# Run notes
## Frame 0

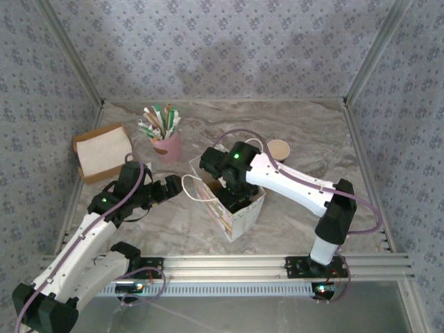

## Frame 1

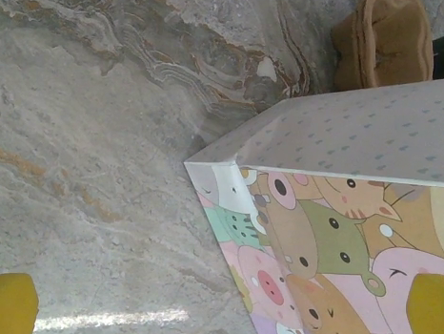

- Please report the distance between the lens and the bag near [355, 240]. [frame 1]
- 0.168m
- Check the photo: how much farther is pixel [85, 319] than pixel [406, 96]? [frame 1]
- 0.035m
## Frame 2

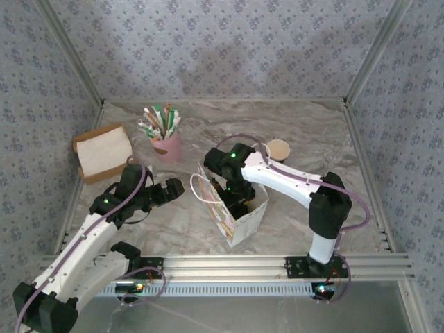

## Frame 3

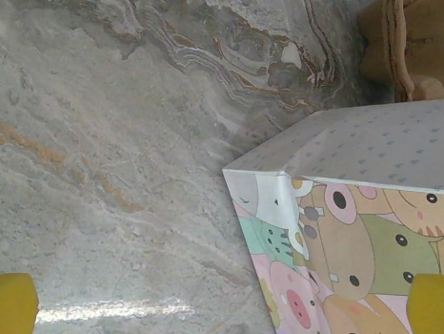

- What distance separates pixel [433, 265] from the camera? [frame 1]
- 0.144m
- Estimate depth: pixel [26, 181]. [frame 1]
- 0.201m
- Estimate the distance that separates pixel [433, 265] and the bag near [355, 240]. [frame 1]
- 0.032m
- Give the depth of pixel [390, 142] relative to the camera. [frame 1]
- 0.159m
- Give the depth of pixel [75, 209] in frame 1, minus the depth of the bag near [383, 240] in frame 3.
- 0.052m
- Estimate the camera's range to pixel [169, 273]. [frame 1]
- 0.255m
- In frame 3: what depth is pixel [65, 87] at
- 0.196m
